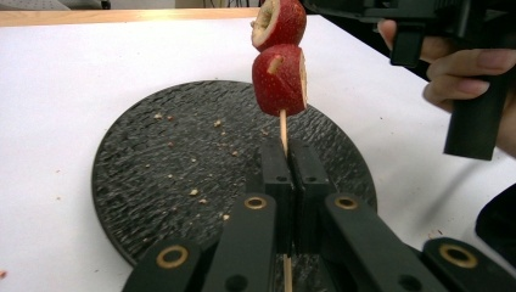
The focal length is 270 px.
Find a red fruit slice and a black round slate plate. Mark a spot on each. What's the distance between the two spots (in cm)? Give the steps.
Red fruit slice: at (278, 65), depth ≈ 9.6 cm
Black round slate plate: at (169, 153), depth ≈ 20.3 cm
Difference in the image plane ≈ 8.3 cm
Depth difference = 20.3 − 9.6 = 10.7 cm
Total distance = √(difference in the image plane² + depth difference²) = √(8.3² + 10.7²) = 13.5 cm
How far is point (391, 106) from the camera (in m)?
0.356
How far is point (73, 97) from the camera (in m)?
0.240
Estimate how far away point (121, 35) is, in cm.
33.4
